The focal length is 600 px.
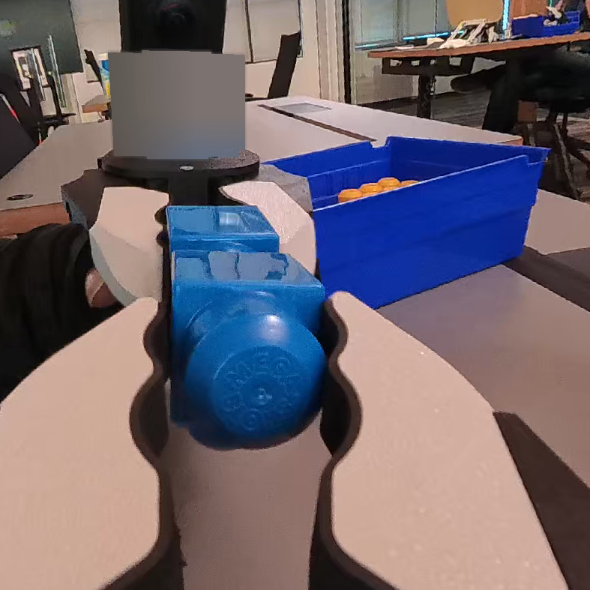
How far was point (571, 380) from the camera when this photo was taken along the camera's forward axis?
399 millimetres

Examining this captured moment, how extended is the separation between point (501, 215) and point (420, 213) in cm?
10.6

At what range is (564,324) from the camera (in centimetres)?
47.6

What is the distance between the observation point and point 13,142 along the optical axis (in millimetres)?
1245

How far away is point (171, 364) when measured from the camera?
0.12 meters

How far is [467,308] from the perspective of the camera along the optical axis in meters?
0.51

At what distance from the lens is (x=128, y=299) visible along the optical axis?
0.19 metres

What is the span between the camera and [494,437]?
9.0cm

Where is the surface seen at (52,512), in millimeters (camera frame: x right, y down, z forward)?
(-31, 28, 72)

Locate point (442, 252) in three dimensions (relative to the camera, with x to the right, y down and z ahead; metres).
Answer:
(0.126, -0.035, 0.546)

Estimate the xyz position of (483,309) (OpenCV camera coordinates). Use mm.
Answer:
(152, 14, 512)

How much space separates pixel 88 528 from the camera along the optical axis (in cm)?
7.1

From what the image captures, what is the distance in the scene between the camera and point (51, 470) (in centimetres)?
7.9
